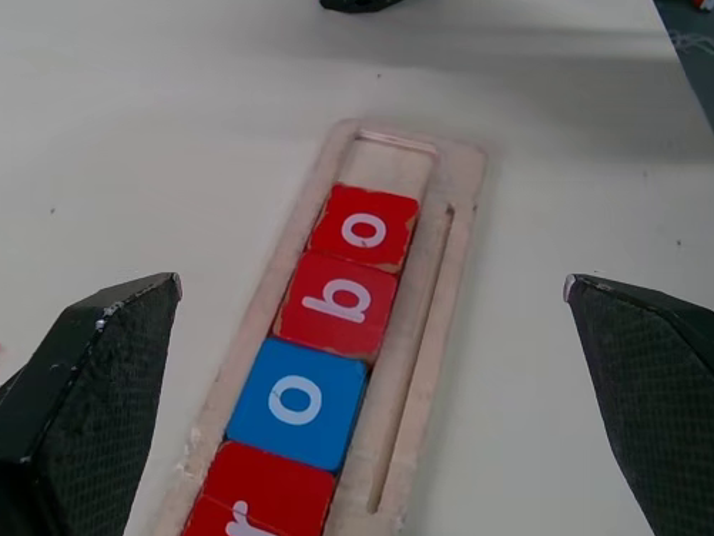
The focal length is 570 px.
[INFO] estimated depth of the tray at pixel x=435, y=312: 0.183 m
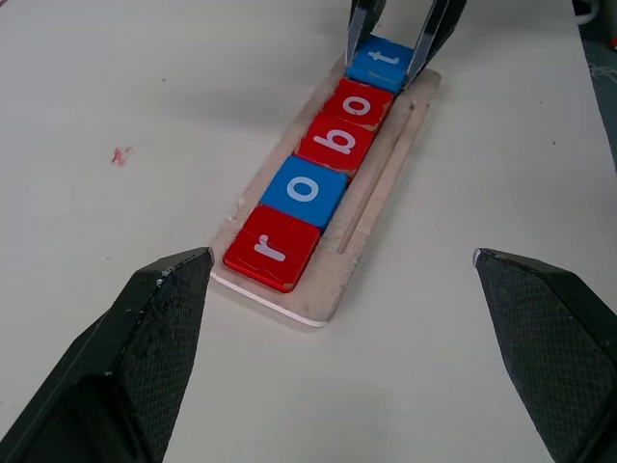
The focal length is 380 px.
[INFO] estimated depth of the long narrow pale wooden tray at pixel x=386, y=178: 0.191 m
